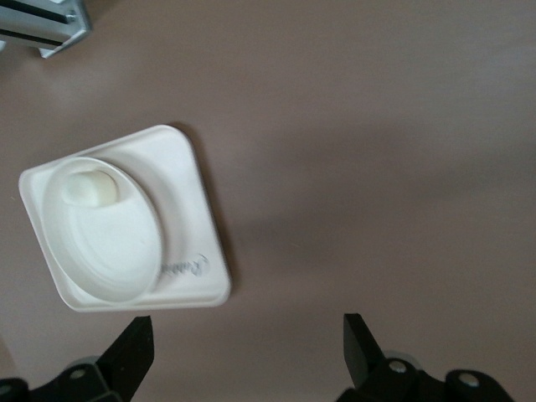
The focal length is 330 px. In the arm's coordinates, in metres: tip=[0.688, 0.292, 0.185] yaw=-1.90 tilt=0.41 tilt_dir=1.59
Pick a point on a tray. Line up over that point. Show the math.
Tray: at (188, 193)
Where the gripper would land: (325, 219)
Gap right in the image ≈ -0.157 m
Gap up in the image ≈ 0.017 m
Image right, in the arm's axes = (cos(yaw), sin(yaw)) = (cos(-1.90), sin(-1.90)) = (-0.323, -0.946)
Image up, in the arm's axes = (-sin(yaw), cos(yaw)) = (0.946, -0.323)
Move = gap right · image right + gap up · image up = -0.157 · (-0.323, -0.946) + 0.017 · (0.946, -0.323) = (0.067, 0.143) m
Goal = tip + move = (0.688, 0.292) + (0.067, 0.143) = (0.755, 0.435) m
Length of the move = √(0.067² + 0.143²) = 0.158 m
Already lined up (within 0.02 m)? 0.158 ≥ 0.02, so no
